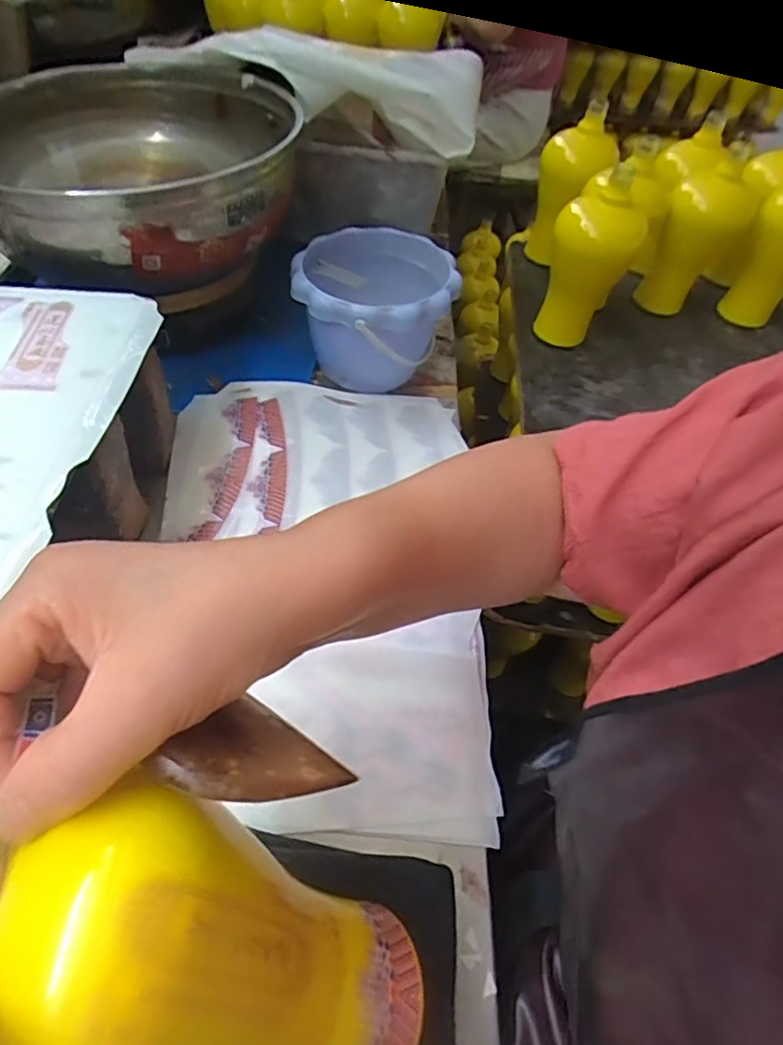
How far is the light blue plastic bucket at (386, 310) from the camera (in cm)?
62.0
